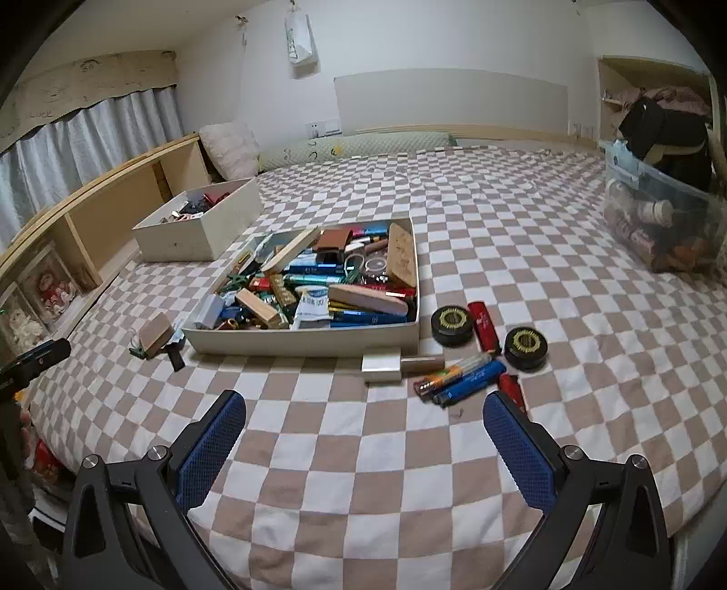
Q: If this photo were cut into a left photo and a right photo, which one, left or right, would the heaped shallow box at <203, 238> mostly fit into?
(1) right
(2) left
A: 2
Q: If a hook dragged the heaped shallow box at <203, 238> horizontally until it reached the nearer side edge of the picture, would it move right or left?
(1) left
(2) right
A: 1
